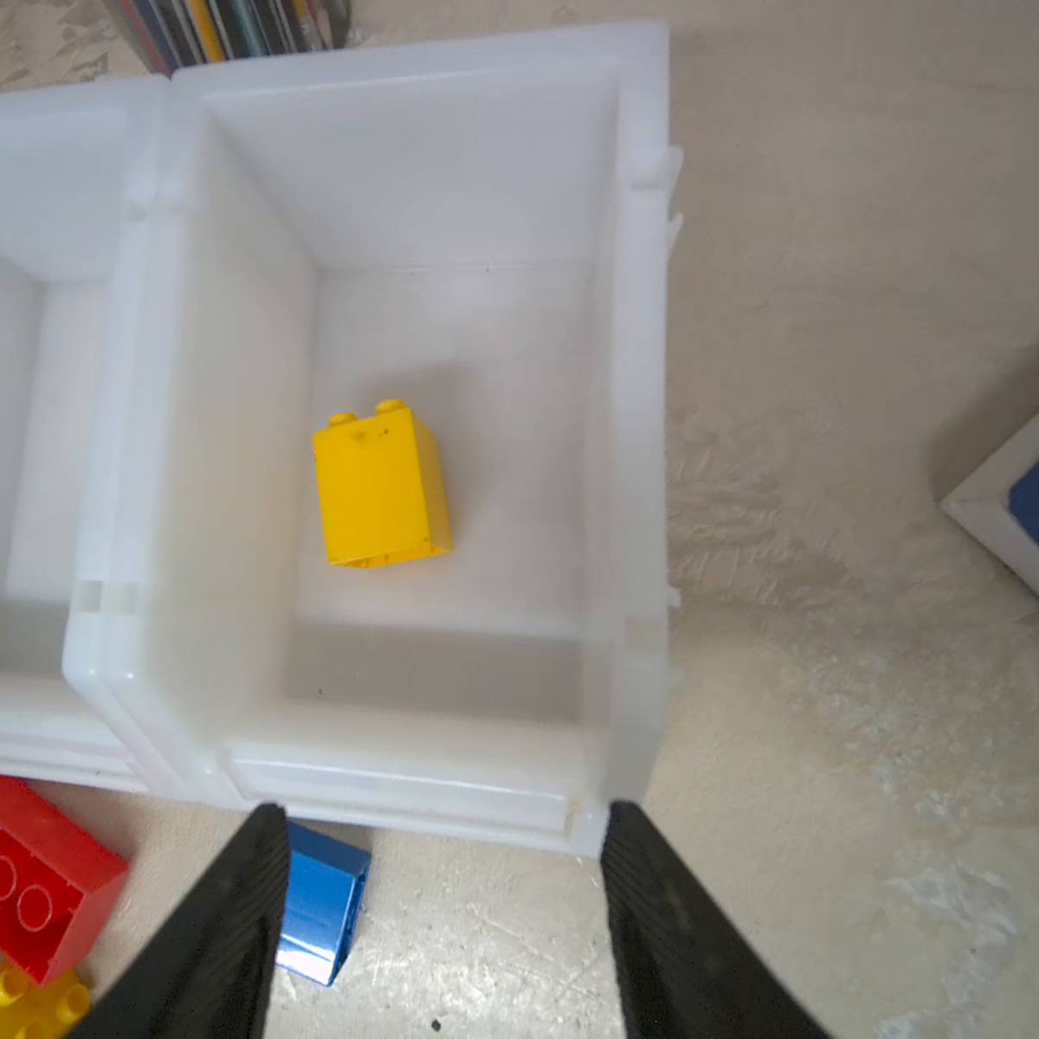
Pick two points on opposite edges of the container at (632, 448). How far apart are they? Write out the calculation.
Actual span ~ 13.0 cm
Opposite edges: (100, 374), (662, 444)
Apparent span = sqrt((662 - 100)**2 + (444 - 374)**2) = 566 px
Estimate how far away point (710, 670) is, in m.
0.182
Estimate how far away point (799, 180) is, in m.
0.195
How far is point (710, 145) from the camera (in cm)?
20.2
